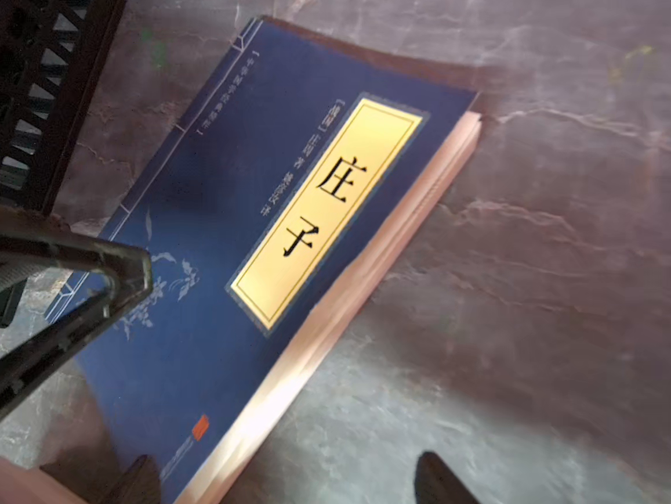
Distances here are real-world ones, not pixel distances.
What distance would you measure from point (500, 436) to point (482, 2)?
17.5 centimetres

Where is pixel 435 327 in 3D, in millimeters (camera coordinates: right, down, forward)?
(39, 28, 164)

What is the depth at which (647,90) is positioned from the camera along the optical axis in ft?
0.55

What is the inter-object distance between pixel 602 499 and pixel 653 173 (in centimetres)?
10.9

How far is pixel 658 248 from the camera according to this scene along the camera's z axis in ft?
0.51

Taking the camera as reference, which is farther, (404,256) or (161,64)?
(161,64)

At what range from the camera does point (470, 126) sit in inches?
6.22

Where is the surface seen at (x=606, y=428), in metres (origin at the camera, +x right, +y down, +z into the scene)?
(0.091, 0.056, 0.146)

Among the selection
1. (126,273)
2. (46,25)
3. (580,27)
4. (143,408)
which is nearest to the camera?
(126,273)

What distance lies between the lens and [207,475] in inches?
5.76

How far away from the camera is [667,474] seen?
0.14m

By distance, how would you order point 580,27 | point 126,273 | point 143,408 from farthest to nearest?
point 580,27
point 143,408
point 126,273

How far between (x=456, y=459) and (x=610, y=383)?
5.8cm

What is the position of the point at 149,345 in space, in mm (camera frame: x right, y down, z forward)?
(-85, 39, 167)

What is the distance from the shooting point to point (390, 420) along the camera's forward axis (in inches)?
6.28

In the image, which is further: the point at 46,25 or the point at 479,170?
the point at 46,25

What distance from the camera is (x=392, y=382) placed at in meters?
0.16

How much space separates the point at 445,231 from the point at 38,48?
239 mm

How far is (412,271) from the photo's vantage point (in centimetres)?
17.1

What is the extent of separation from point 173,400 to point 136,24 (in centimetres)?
22.7

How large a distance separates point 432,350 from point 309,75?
0.13 m

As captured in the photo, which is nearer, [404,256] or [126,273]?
[126,273]

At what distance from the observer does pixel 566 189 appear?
0.17 m
